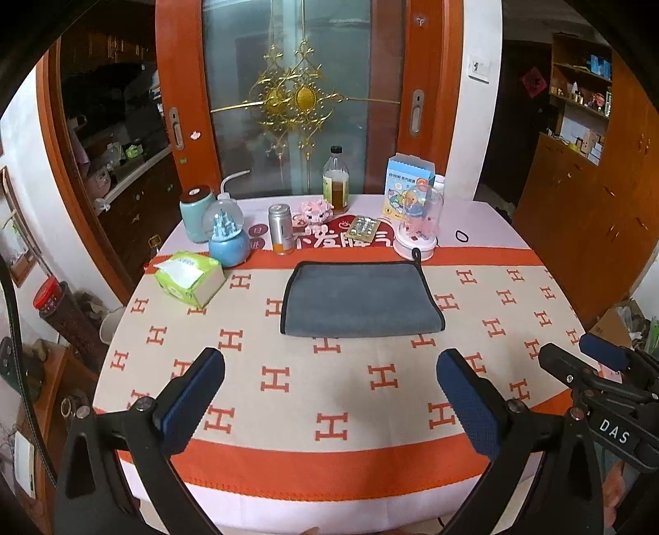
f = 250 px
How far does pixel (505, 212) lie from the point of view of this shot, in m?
about 2.158m
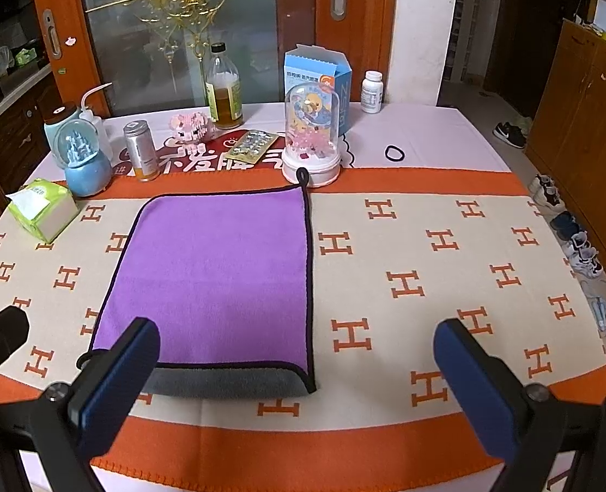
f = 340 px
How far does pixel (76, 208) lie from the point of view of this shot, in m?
about 0.524m
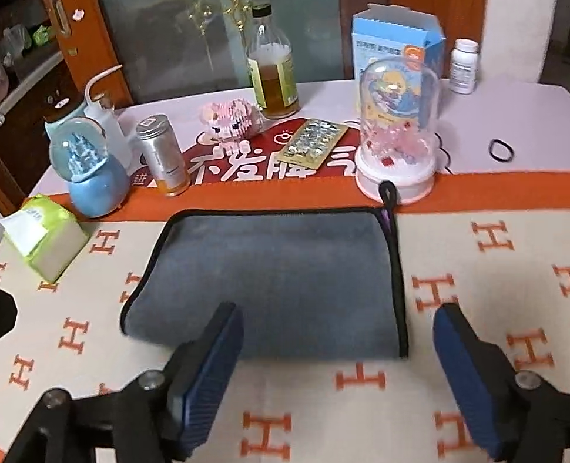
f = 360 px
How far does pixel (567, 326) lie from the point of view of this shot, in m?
about 0.283m
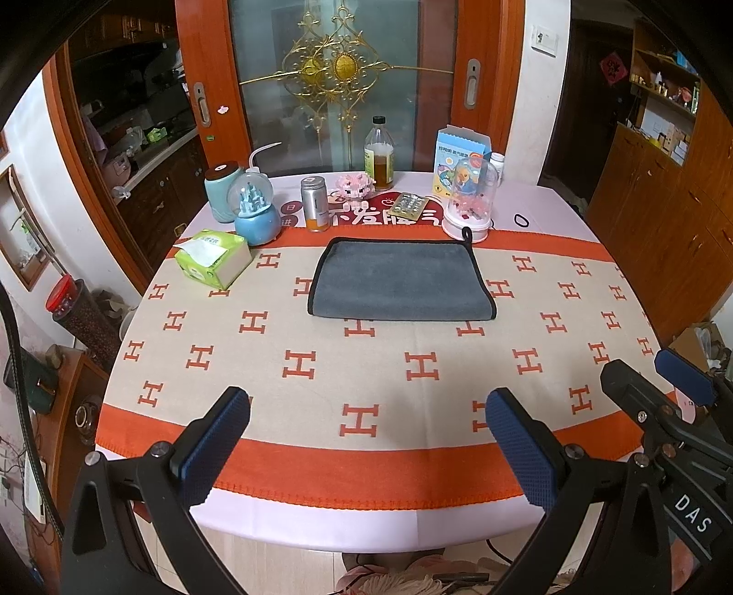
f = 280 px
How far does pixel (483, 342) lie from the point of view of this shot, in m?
about 0.408m
